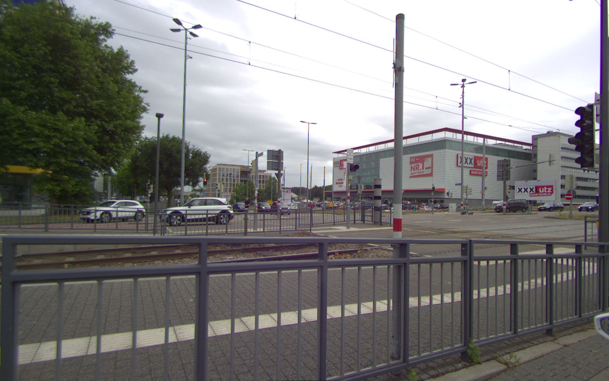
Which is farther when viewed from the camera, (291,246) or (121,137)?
(121,137)

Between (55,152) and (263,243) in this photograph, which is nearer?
(263,243)

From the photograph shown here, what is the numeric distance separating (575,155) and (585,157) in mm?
191

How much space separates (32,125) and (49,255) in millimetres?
19576

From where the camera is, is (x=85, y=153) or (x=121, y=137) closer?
(x=85, y=153)

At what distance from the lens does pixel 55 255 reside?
796 centimetres

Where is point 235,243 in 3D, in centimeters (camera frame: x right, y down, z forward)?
(-234, 161, 1027)

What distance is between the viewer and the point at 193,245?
9618 mm

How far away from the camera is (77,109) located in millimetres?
24204

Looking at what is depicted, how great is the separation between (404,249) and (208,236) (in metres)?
6.49

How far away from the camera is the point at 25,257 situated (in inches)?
297

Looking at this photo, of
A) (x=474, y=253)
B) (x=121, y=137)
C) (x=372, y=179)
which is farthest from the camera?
(x=121, y=137)

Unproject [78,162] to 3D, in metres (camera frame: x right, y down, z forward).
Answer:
(-18.72, -2.42, 25.63)

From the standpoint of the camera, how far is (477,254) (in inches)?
304

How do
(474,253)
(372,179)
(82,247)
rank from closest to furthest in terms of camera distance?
1. (474,253)
2. (82,247)
3. (372,179)

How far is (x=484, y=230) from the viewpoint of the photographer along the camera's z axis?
13.8 m

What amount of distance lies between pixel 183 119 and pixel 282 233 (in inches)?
625

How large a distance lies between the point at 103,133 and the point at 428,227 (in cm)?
2586

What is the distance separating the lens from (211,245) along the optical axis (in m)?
9.59

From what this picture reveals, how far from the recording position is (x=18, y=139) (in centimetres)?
2210

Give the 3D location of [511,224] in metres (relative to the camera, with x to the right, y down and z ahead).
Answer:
(11.06, 1.63, 16.85)

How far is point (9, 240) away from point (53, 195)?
2145 centimetres

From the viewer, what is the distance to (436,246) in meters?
9.21
